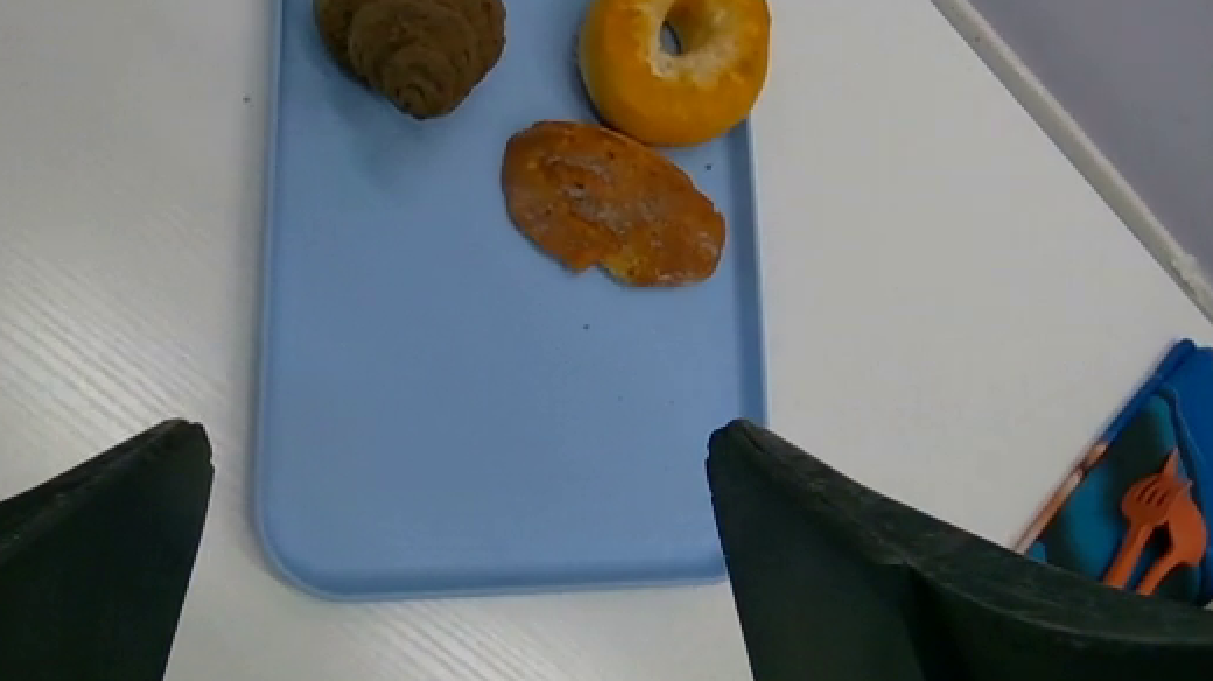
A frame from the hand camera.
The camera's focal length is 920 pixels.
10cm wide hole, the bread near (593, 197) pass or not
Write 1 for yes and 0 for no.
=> 1
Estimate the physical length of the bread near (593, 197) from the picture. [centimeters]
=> 10.1cm
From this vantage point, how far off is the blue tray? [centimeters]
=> 36.0cm
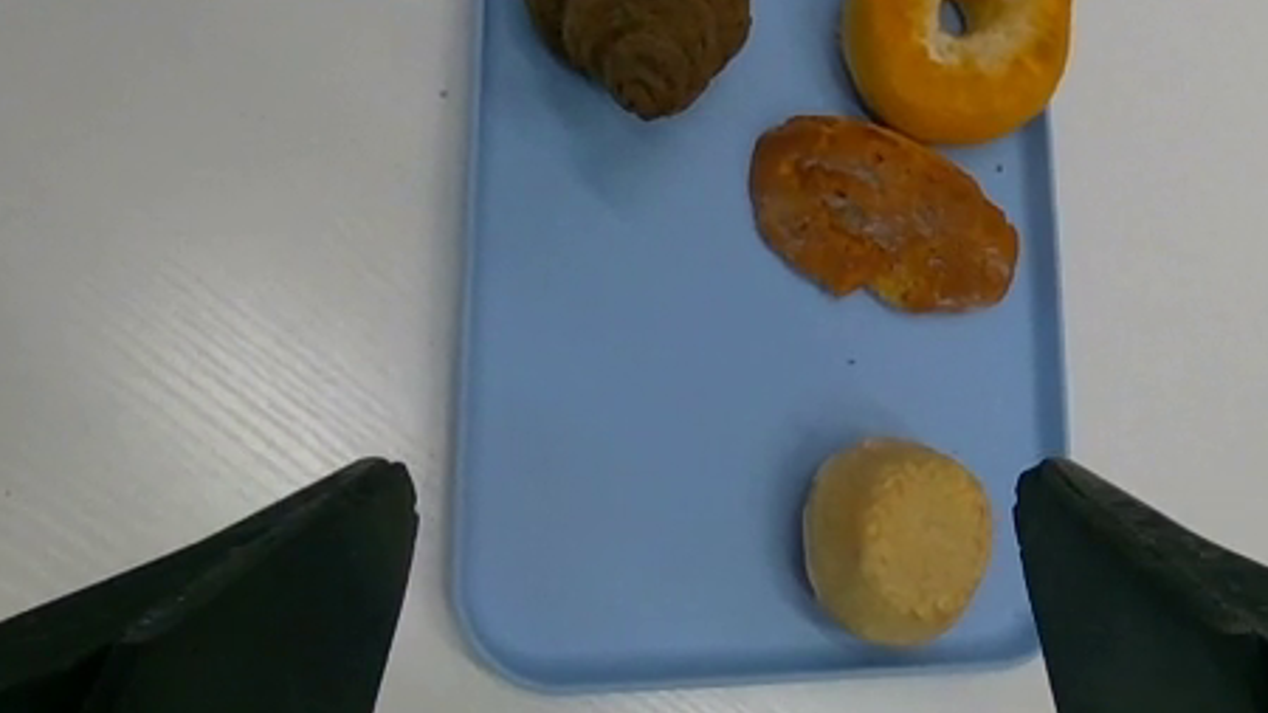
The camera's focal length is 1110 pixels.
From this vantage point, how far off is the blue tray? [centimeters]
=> 35.9cm
